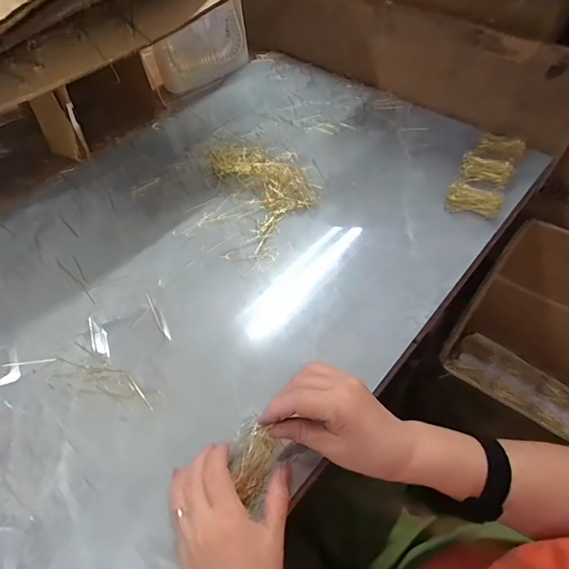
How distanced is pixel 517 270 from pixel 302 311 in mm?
504

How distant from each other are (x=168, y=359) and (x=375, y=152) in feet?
1.55

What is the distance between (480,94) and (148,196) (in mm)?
594

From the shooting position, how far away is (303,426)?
1.098 feet

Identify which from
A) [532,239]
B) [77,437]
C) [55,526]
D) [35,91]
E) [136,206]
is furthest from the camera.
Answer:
[532,239]

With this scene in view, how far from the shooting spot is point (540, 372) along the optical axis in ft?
2.80

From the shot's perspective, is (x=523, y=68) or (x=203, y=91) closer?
(x=523, y=68)

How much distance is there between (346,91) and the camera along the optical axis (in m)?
0.78

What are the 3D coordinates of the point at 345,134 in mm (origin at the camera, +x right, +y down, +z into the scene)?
(109, -266, 701)

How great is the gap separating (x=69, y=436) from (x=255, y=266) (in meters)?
0.28

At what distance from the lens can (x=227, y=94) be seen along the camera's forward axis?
2.557ft

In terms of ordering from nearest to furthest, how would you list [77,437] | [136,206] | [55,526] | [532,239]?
1. [55,526]
2. [77,437]
3. [136,206]
4. [532,239]

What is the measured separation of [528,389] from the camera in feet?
2.75

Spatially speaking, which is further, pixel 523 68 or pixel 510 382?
pixel 510 382

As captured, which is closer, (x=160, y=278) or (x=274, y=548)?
(x=274, y=548)

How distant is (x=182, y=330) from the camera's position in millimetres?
470

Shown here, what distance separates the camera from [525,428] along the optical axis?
464 millimetres

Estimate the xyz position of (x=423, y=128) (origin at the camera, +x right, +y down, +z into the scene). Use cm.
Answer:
(24.5, -27.4, 69.4)

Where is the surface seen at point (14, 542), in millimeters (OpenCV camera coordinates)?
(-241, 230, 357)

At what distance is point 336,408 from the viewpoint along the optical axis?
31.1 centimetres

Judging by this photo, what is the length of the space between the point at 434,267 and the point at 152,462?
0.40 meters

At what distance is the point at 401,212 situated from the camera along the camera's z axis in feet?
1.88

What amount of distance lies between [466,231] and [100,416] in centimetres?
50.8
